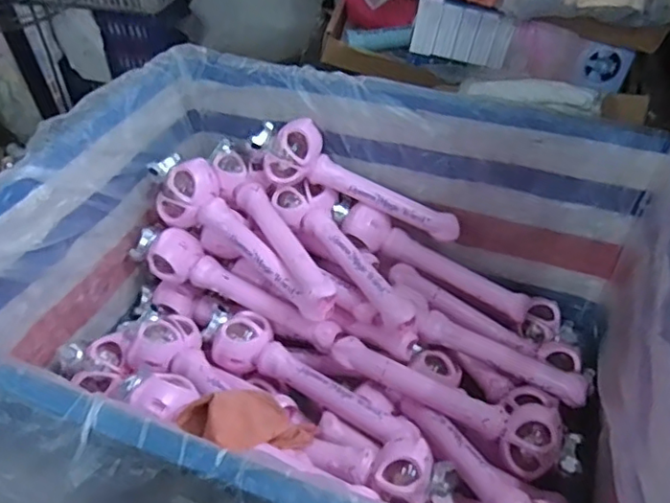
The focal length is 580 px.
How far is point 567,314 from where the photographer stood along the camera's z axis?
96.5cm

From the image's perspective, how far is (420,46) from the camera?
2.976 feet

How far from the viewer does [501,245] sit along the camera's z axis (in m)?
0.942

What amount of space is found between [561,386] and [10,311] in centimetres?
77.3

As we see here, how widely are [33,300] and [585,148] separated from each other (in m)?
0.782

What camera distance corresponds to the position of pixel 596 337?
930 millimetres

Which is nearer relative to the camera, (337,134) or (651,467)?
(651,467)

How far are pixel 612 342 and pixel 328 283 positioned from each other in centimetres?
42.0

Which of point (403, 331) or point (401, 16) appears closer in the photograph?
point (403, 331)

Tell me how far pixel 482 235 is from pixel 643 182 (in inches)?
9.88

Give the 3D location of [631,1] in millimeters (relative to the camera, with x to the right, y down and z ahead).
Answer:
(377, -318, 724)

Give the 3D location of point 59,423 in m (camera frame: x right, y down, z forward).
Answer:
(-0.230, 0.145, 0.492)

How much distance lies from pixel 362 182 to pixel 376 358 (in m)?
0.283

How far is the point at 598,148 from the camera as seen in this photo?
2.542 ft

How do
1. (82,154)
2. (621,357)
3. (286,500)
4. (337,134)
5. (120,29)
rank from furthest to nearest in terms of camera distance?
(120,29) > (337,134) > (82,154) > (621,357) > (286,500)

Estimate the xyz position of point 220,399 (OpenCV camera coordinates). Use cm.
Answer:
(-13.2, 17.2, 67.5)

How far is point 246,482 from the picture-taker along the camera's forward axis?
43.7 cm

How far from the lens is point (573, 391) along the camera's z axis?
0.839 m

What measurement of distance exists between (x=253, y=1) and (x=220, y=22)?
123mm

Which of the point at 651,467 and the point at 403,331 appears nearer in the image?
the point at 651,467

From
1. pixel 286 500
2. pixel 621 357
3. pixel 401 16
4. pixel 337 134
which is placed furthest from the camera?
pixel 401 16

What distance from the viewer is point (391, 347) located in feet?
2.852

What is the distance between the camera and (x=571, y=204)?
83.8 centimetres
